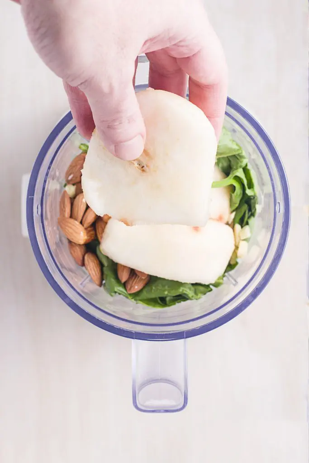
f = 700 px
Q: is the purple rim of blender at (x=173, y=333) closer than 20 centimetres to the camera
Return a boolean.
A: False
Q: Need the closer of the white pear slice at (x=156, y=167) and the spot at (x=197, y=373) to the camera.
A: The white pear slice at (x=156, y=167).
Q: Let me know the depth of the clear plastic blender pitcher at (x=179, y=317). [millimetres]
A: 407 millimetres.
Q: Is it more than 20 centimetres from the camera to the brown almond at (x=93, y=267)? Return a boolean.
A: True
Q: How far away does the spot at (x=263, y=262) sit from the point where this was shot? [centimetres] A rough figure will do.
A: 40 centimetres.
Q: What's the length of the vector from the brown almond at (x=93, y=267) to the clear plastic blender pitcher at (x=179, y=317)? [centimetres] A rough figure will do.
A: 6 centimetres.
